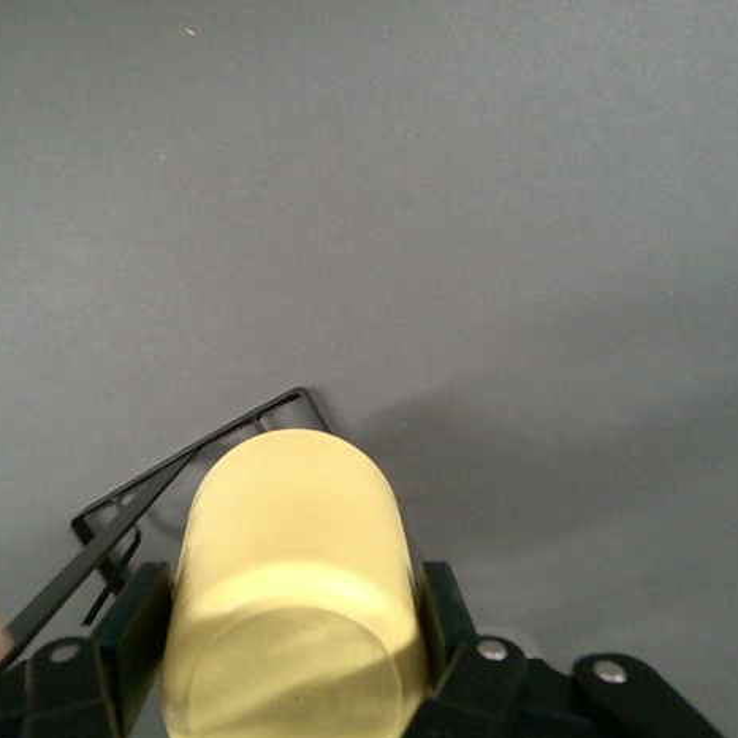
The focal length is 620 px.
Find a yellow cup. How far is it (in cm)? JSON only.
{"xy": [295, 653], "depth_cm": 12.4}
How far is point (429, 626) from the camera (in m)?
0.132
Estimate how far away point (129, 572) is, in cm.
31.0
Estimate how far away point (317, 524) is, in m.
0.144
